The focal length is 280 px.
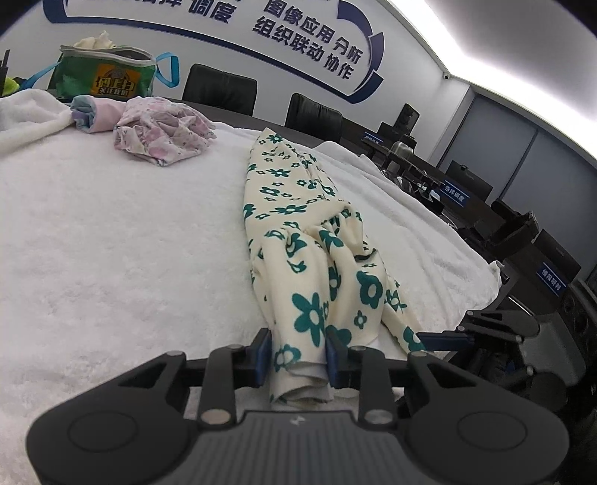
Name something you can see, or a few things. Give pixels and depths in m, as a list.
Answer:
- white fleece cover [112, 243]: 0.171 m
- cream garment [299, 239]: 0.179 m

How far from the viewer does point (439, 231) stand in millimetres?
687

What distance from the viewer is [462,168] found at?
2239 millimetres

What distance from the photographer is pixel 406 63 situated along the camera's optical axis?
266.8 centimetres

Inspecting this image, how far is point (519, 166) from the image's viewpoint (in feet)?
8.930

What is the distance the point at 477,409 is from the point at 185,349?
0.135 meters

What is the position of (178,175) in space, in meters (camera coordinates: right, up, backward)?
(-0.147, 0.116, -0.304)

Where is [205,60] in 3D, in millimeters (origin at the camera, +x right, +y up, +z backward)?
(-832, 1869, -1836)

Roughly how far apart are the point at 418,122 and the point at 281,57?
2308mm

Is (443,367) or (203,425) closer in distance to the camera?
(203,425)

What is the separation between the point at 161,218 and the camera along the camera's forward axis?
222 mm

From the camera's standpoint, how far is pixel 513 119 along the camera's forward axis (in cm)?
261.6

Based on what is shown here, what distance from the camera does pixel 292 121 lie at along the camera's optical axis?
161.7 cm

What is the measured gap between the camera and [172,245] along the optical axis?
0.657 feet

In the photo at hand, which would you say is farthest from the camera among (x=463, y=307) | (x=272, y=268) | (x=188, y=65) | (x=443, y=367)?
(x=188, y=65)

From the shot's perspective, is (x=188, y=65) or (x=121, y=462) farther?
(x=188, y=65)

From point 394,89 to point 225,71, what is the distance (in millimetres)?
2211

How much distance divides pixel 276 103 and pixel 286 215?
2.821 m
